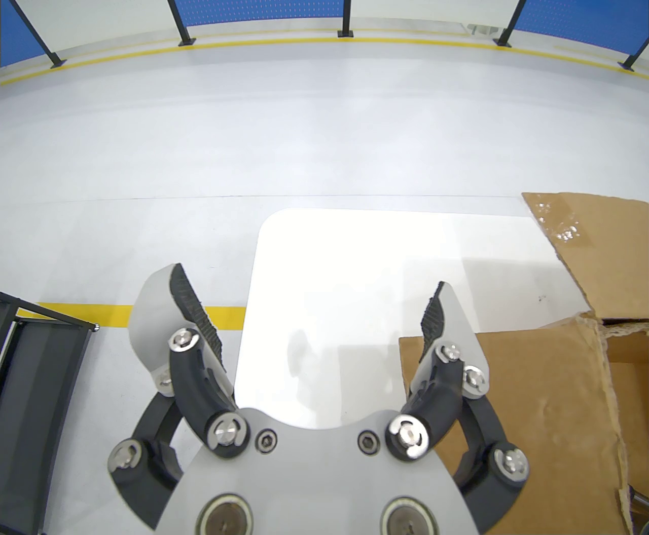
Estimate the distance from the camera to the spot at (307, 67).
~1.78 m.

Depth reading at the spot at (130, 78)?
~1.81 m.

How far is the spot at (511, 452) from where the picture was taken?
~0.06 m.

What is the distance between the spot at (307, 67) and the spot at (99, 85), measured point to point?
~1.69 m.

Is the spot at (358, 306) or the spot at (298, 50) the nearer one?
The spot at (358, 306).

Tell me the distance from the viewpoint to the spot at (297, 19).
~2.01 m.

dist the spot at (358, 306) to the spot at (297, 19)?
~2.85 m.

